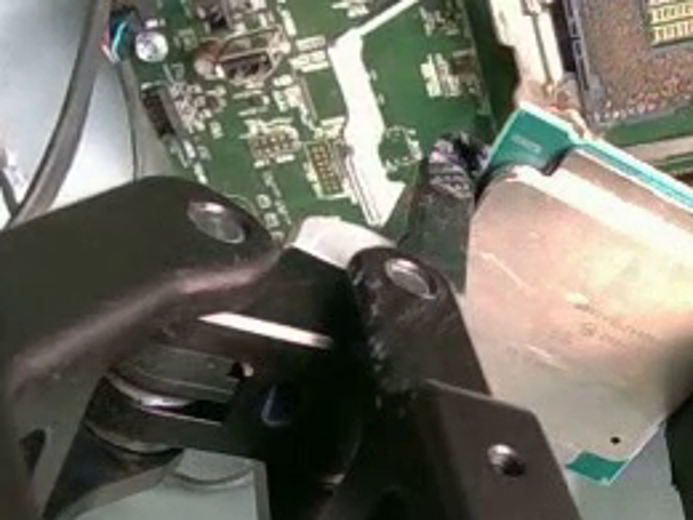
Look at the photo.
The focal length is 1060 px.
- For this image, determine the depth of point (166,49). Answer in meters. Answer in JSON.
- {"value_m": 0.286}
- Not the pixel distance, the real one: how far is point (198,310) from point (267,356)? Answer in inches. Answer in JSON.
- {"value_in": 0.4}
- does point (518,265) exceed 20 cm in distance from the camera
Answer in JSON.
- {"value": false}
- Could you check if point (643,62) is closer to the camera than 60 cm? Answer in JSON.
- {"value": true}
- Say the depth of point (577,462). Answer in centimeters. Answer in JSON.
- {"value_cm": 15.7}
